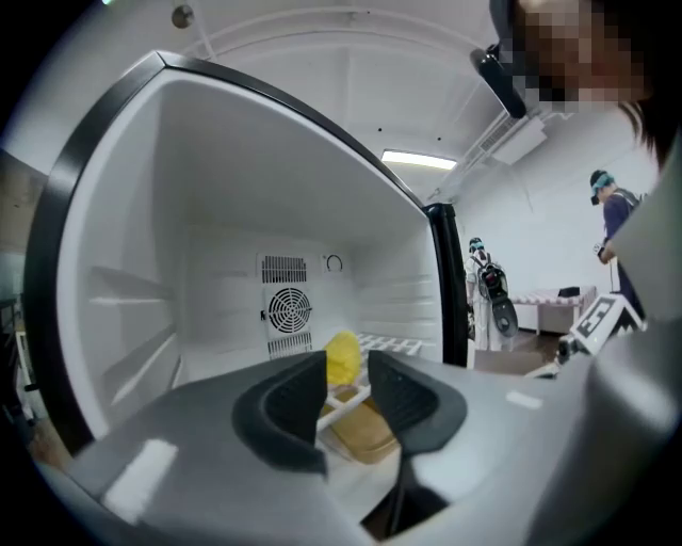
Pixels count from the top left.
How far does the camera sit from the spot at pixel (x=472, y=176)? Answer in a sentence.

The spot at pixel (x=472, y=176) is at a depth of 297.8cm.

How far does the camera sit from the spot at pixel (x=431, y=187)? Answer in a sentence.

The spot at pixel (x=431, y=187) is at a depth of 336.2cm.

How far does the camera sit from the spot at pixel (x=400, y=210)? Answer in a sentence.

The spot at pixel (x=400, y=210) is at a depth of 24.8cm.

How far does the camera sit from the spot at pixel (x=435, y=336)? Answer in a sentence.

The spot at pixel (x=435, y=336) is at a depth of 26.7cm.

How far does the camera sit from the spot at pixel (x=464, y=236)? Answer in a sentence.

The spot at pixel (x=464, y=236) is at a depth of 357.5cm.

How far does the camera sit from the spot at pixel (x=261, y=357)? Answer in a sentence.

The spot at pixel (x=261, y=357) is at a depth of 23.5cm.

